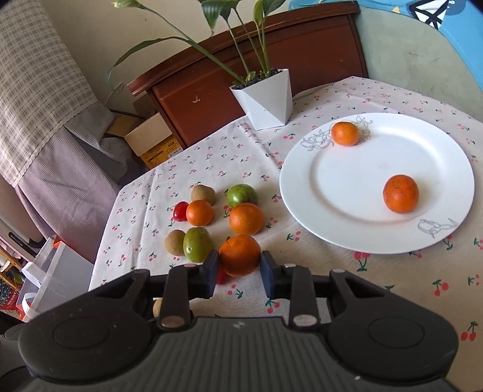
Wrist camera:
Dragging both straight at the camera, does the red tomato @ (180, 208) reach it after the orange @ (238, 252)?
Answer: yes
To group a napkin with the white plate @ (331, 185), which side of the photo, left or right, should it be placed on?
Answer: right
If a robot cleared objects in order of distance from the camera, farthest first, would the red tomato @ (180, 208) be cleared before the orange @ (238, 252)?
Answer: yes
